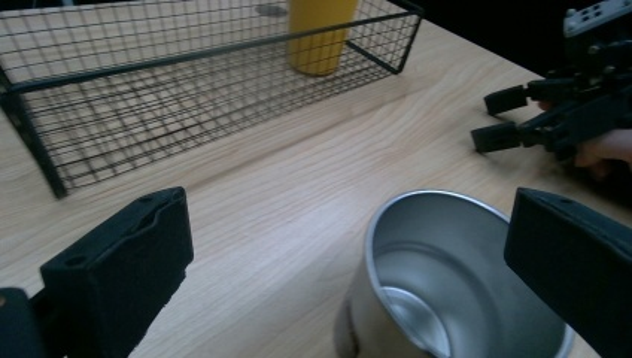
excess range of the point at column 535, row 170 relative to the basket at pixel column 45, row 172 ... 5in
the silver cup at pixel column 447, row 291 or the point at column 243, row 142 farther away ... The point at column 243, row 142
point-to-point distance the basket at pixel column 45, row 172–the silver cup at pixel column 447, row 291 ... 10in
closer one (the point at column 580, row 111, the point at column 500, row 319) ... The point at column 500, row 319
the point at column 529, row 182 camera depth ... 12in
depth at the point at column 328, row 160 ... 11in
